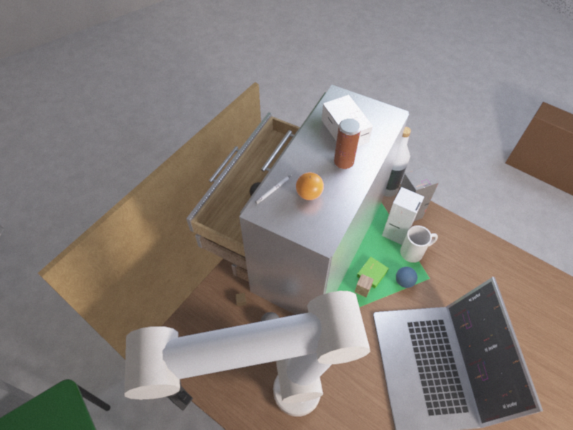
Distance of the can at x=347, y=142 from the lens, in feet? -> Roughly 3.6 feet
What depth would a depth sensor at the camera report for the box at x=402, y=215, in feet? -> Roughly 4.7 feet
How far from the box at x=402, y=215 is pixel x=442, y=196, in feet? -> Roughly 5.0 feet
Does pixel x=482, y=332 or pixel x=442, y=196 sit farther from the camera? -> Pixel x=442, y=196
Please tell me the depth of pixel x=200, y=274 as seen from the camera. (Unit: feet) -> Roughly 7.4 feet
